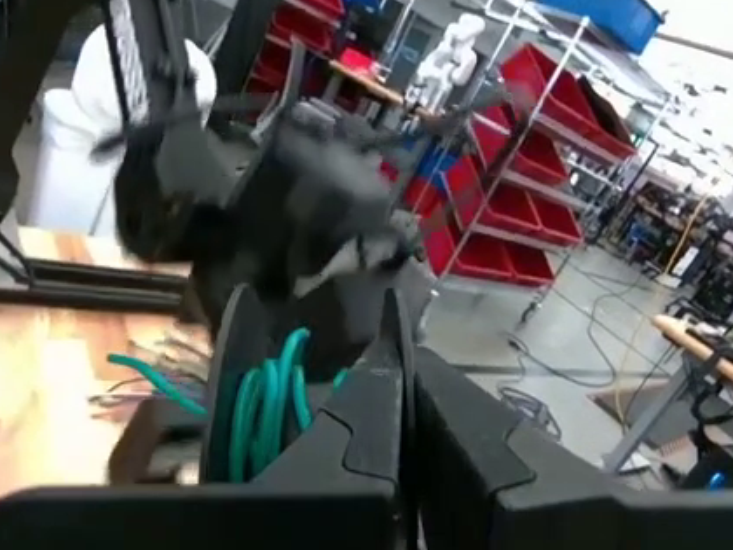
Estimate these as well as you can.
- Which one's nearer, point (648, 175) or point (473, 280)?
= point (473, 280)
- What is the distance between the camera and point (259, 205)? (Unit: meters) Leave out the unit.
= 0.292
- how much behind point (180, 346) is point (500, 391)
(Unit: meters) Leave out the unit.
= 2.152
